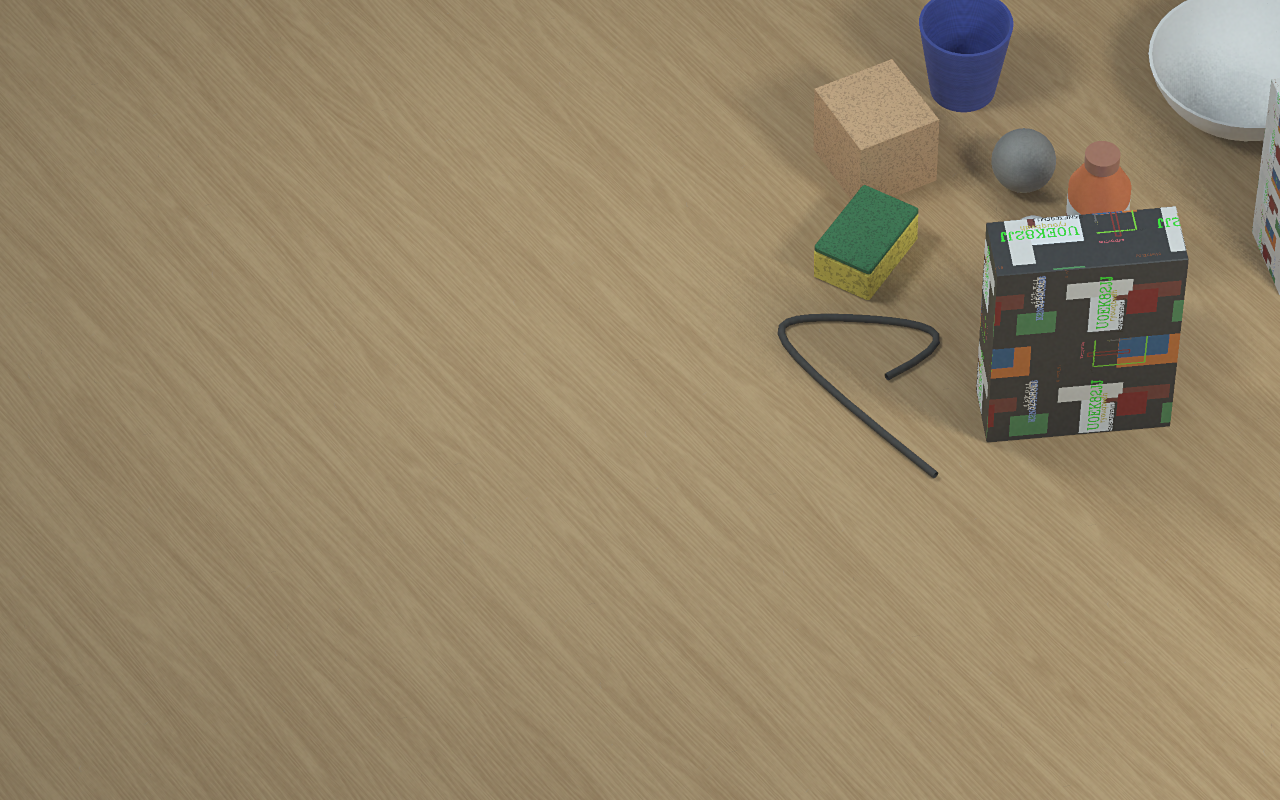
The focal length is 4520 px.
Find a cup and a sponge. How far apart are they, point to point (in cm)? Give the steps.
Cup: at (964, 50), depth ≈ 407.1 cm
Sponge: at (866, 242), depth ≈ 389.5 cm
Offset across the image ≈ 20.4 cm
Depth offset = 407.1 - 389.5 = 17.6 cm
Straight-line distance = √(offset across the image² + depth offset²) = √(20.4² + 17.6²) = 26.9 cm
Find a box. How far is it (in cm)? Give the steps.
Pixel: (1080, 323)
Opposite edges: (980, 333), (1182, 315)
Size in pixels = √((1182 - 980)² + (333 - 315)²) = 203 px
True size ≈ 16.6 cm
Distance = focal length × true size / size in pixels = 4520 × 16.6 / 203 = 369.6 cm
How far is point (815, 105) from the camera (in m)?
3.98
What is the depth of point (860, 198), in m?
3.93
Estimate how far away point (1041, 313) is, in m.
3.68
